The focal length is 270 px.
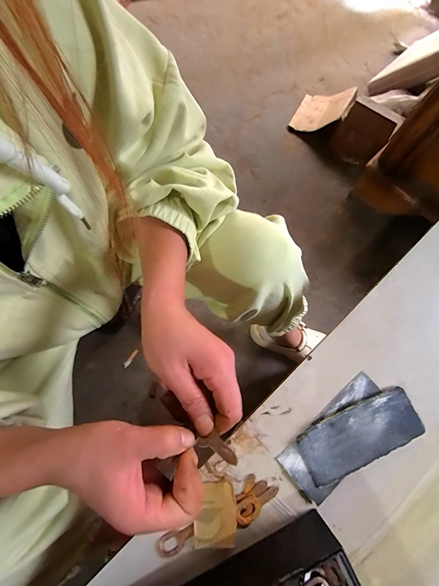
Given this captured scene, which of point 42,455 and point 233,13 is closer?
point 42,455

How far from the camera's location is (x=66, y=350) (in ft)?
1.399

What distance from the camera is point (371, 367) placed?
32.1 centimetres

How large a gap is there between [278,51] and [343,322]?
1.234 metres

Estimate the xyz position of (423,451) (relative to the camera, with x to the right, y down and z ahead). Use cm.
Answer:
(22.2, 17.2, 29.7)

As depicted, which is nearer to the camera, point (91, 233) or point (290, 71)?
point (91, 233)

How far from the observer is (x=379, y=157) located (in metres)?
0.745

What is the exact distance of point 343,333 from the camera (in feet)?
1.080

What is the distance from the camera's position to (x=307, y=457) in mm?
294

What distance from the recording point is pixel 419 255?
369mm

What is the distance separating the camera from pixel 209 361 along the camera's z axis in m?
0.223

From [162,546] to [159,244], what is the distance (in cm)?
30.8

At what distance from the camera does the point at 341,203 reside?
863mm

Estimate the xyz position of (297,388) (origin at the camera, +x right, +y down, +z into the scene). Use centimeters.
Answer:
(9.1, 11.1, 31.6)

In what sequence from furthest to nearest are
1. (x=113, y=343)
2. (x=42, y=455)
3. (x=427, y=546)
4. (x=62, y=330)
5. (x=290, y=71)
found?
(x=290, y=71) > (x=113, y=343) > (x=62, y=330) > (x=427, y=546) > (x=42, y=455)

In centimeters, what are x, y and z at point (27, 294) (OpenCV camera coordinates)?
(-22.1, 0.2, 31.3)

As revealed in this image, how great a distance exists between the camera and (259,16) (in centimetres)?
112.7

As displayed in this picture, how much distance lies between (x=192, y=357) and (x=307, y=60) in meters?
1.306

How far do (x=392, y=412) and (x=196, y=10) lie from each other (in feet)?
5.265

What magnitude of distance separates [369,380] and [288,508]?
0.537ft

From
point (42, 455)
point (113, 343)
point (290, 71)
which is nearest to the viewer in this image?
point (42, 455)

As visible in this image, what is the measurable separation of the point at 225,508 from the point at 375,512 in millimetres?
156
